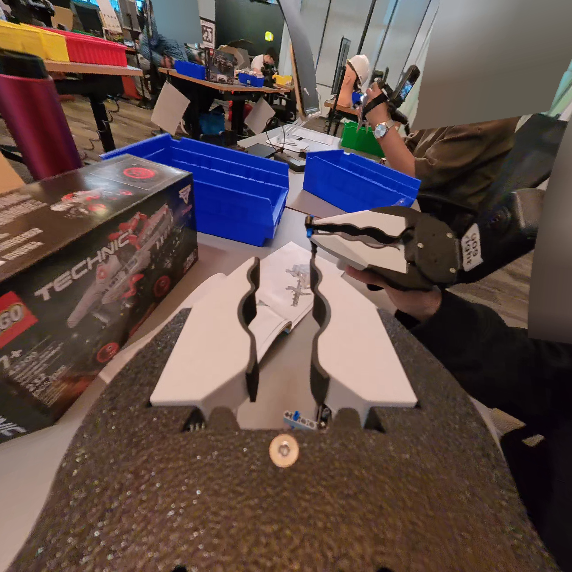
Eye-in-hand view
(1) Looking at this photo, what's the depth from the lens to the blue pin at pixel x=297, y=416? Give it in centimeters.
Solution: 21.8 cm
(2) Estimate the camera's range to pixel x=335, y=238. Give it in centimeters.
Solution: 23.2 cm
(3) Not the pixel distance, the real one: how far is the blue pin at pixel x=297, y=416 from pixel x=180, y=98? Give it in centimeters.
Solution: 355.6 cm
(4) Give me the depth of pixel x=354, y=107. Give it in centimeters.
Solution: 237.7 cm
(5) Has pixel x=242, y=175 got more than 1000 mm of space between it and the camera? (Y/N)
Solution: N
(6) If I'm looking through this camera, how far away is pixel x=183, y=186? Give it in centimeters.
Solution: 29.7 cm
